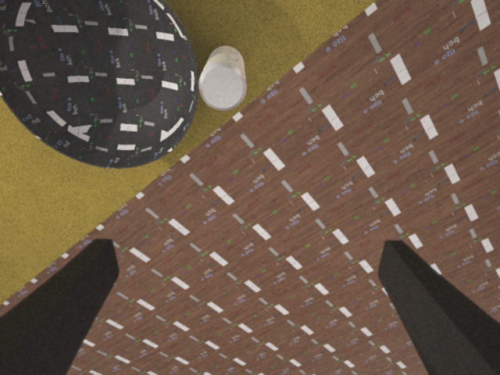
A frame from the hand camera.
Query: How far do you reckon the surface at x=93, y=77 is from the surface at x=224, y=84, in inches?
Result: 9.4
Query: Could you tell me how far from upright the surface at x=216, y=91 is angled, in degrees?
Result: 90
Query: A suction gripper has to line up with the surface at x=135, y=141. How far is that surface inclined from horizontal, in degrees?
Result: 51
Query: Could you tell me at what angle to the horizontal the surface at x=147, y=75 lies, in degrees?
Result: 0
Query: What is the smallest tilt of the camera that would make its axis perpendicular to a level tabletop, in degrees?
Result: 33
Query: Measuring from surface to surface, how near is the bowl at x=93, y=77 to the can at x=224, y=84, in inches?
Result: 0.2
